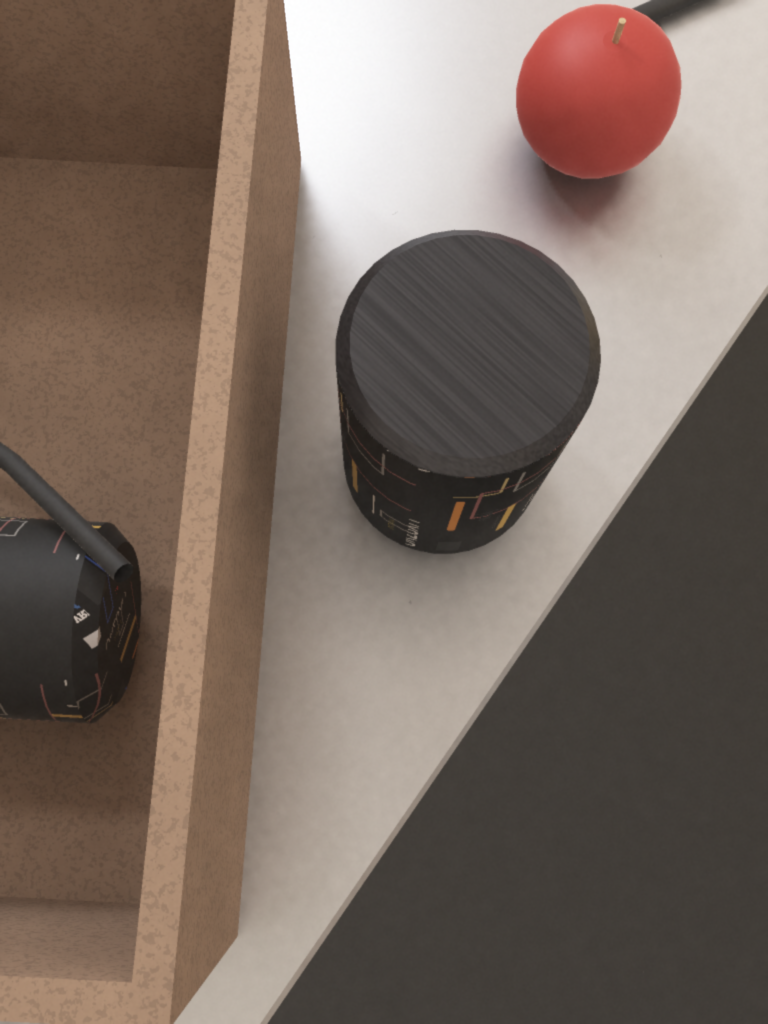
A string stretched from the point at (53,509) to the can @ (460,385) would measure 13.3 centimeters.
The can @ (460,385) lies at roughly 26.7 centimeters from the camera.
The distance between the lens and the point at (222,513) is 25.4 centimeters.
The picture puts the point at (633,950) at a depth of 111.9 centimeters.
Judging by eye, the point at (168,561) is 36.3 centimeters from the camera.
Between the point at (424,1011) and the point at (91,745), the lens is nearest to the point at (91,745).
